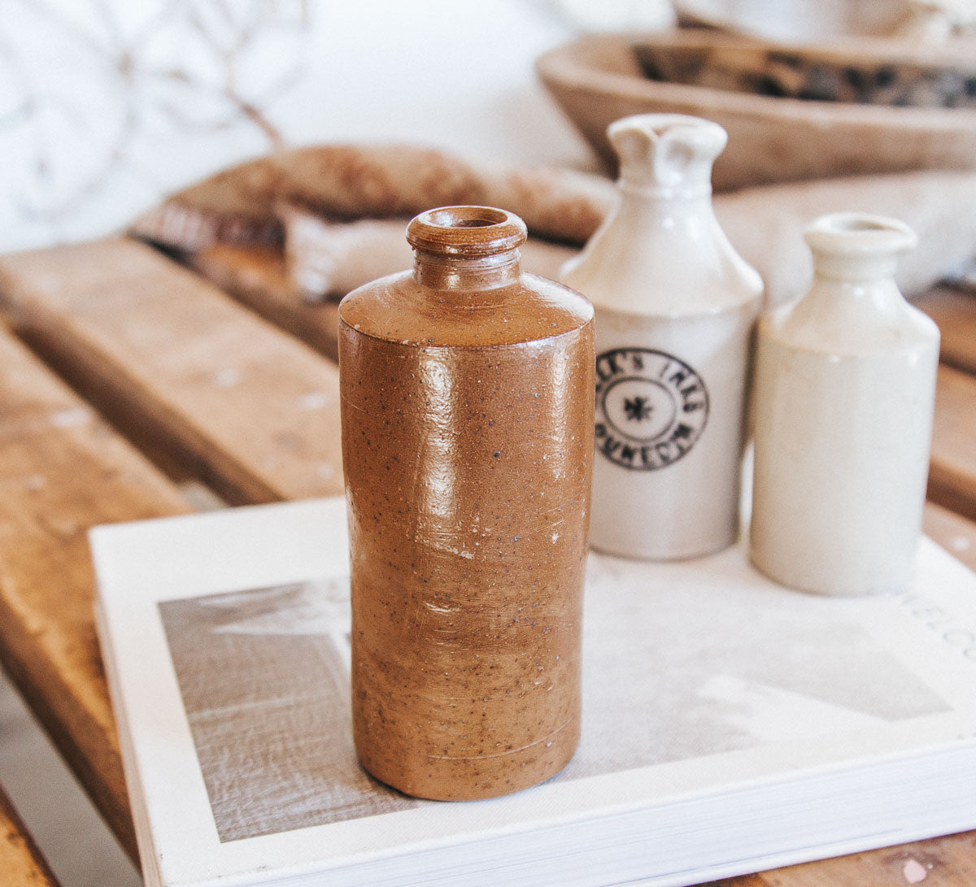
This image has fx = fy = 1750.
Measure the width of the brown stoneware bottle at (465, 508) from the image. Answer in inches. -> 2.4 inches
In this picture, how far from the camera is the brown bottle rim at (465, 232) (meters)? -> 0.446 meters
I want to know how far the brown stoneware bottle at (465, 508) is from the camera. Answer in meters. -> 0.447 meters
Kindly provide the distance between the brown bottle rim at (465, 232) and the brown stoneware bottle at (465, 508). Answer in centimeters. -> 7.1 centimeters
